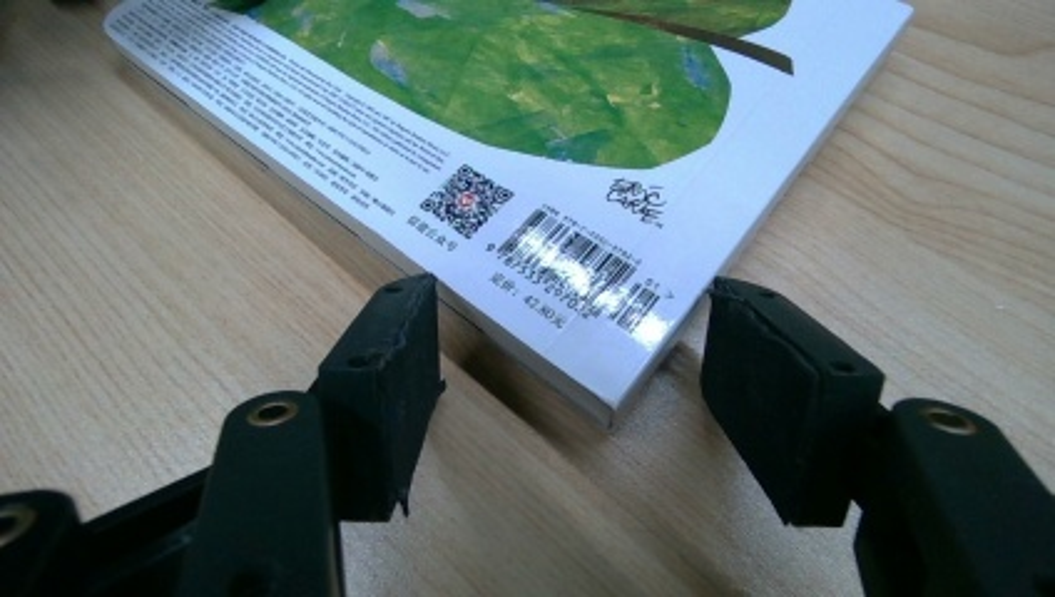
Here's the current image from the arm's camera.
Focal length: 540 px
the on-screen vertical direction for getting the book to the barcode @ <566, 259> is down
The translation of the QR code @ <471, 197> that puts it where the book @ <556, 148> is, in camera coordinates, is 16 millimetres right, 10 millimetres up and 4 millimetres forward.
